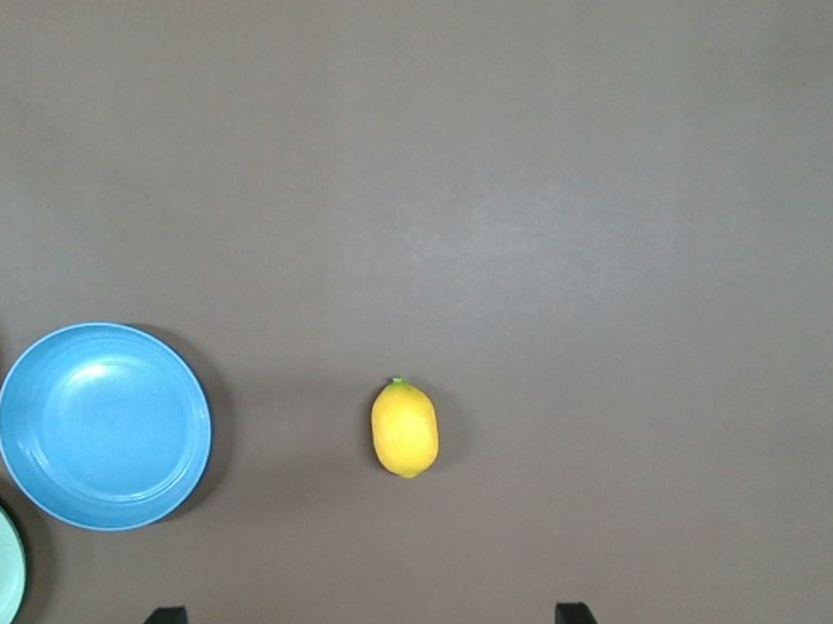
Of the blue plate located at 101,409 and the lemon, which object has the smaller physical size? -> the lemon
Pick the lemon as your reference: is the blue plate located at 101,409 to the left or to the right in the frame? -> left
